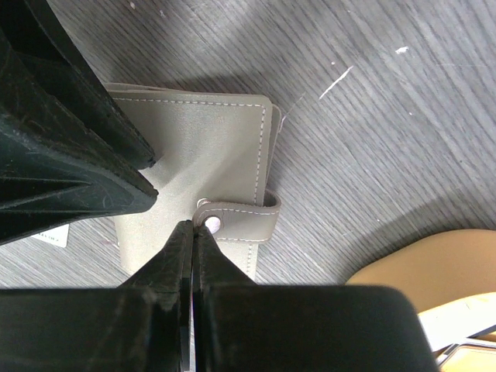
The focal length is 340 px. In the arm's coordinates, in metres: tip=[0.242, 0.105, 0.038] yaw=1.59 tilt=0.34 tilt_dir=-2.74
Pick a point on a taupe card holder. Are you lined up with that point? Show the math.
Taupe card holder: at (209, 132)
Spot straight below the gripper: (196, 216)
Error right in the picture: about 0.006 m
Error up in the picture: about 0.043 m
Picture right, in the arm's axes = (cos(yaw), sin(yaw)) = (cos(1.59), sin(1.59)) = (-0.019, 1.000)
Picture up, in the arm's axes = (-sin(yaw), cos(yaw)) = (-1.000, -0.019)
Move = error right * picture right + error up * picture up = 0.006 * (-0.019, 1.000) + 0.043 * (-1.000, -0.019) = (-0.043, 0.005) m
Goal = tip + move = (0.242, 0.105) + (-0.043, 0.005) = (0.199, 0.110) m
Length of the move = sqrt((-0.043)^2 + 0.005^2) = 0.043 m
Lined up (within 0.02 m)? 0.043 >= 0.02, so no
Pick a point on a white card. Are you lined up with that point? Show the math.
White card: at (59, 236)
Spot straight below the gripper: (196, 216)
Error right in the picture: about -0.091 m
Error up in the picture: about -0.041 m
Picture right, in the arm's axes = (cos(yaw), sin(yaw)) = (cos(1.59), sin(1.59)) = (-0.019, 1.000)
Picture up, in the arm's axes = (-sin(yaw), cos(yaw)) = (-1.000, -0.019)
Move = error right * picture right + error up * picture up = -0.091 * (-0.019, 1.000) + (-0.041) * (-1.000, -0.019) = (0.043, -0.090) m
Goal = tip + move = (0.242, 0.105) + (0.043, -0.090) = (0.285, 0.015) m
Length of the move = sqrt(0.043^2 + (-0.090)^2) = 0.100 m
Lined up (within 0.02 m)? 0.100 >= 0.02, so no
